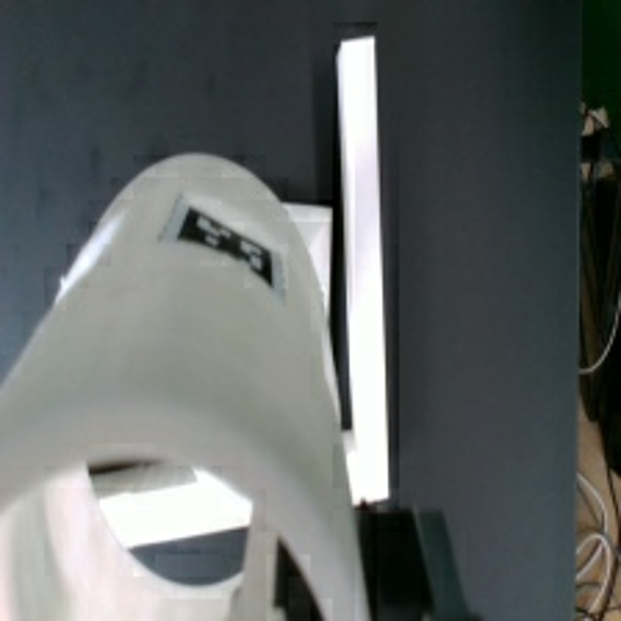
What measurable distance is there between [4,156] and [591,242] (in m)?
1.362

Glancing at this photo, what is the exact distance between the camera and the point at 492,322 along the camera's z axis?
0.325m

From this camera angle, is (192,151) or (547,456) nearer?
(192,151)

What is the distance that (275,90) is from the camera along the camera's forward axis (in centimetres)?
30.1

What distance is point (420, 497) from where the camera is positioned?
333 millimetres

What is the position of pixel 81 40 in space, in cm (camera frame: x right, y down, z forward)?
(-15.5, -9.9, 29.2)

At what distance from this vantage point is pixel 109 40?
0.293 metres

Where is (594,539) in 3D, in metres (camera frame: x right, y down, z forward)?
(0.880, 0.413, 1.380)

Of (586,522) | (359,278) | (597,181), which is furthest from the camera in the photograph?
(586,522)

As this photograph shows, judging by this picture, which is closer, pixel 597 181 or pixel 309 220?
pixel 309 220

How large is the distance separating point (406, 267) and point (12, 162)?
273 mm

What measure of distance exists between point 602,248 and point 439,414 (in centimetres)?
116.4

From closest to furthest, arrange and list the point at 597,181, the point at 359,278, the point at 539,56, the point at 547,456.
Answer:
the point at 359,278 → the point at 539,56 → the point at 547,456 → the point at 597,181

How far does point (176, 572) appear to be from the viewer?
0.326 m

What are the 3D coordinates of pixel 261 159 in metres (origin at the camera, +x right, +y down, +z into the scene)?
(-0.037, -0.057, 0.304)

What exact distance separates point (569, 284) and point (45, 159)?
14.75 inches

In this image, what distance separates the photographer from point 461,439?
0.331 metres

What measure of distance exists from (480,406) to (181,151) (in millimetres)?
241

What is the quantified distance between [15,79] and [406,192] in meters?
0.268

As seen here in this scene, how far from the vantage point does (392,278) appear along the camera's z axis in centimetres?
31.7

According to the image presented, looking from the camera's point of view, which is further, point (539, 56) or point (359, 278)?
point (539, 56)

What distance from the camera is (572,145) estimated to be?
1.042ft

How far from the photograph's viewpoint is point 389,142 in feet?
1.014
